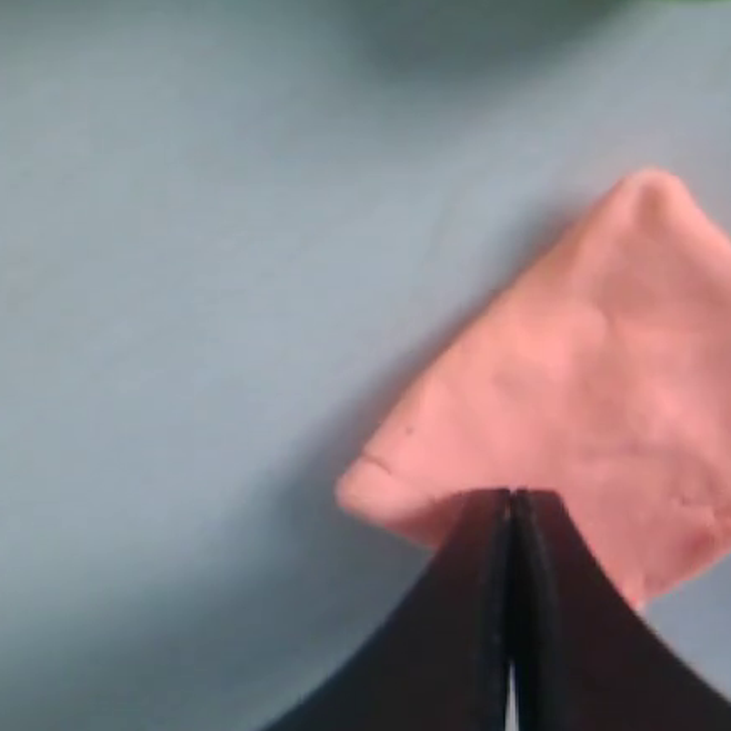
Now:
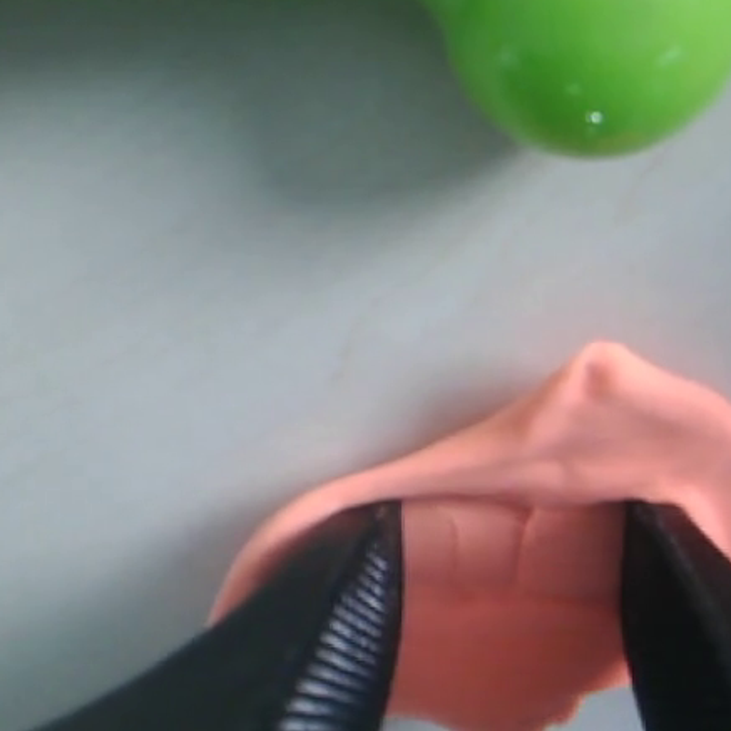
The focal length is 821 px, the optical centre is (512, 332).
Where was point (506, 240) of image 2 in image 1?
[605, 110]
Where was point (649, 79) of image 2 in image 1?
out of view
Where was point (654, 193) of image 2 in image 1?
out of view
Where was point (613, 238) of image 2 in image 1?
[709, 108]
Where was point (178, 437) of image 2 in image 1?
[291, 308]
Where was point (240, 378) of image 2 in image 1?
[349, 250]
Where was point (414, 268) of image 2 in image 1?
[515, 139]
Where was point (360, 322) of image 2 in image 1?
[463, 194]
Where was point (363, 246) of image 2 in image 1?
[469, 117]
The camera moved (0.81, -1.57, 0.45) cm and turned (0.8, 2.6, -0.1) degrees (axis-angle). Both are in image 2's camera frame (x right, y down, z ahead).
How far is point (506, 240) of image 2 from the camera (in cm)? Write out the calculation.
Match in image 1: (605, 110)
Lens distortion: small
Corrected for the turn = (605, 110) rotated by (-0.8, -2.6, 0.1) degrees = (568, 123)
Parallax in y = 123 − 240 = -117 px
Pixels from centre = 123 − 332 = -209 px
Depth = (focal length × move down − pixels from centre × move ahead) / parallax = (821 × (-1.57) − (-209) × 0.45) / (-117) = (-1288.97 − (-94.05)) / (-117) = -1194.92 / (-117) = 10.2 cm
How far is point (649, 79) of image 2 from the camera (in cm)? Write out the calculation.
Match in image 1: out of view, so can't triangulate
Estimated depth ≈ 7.2 cm
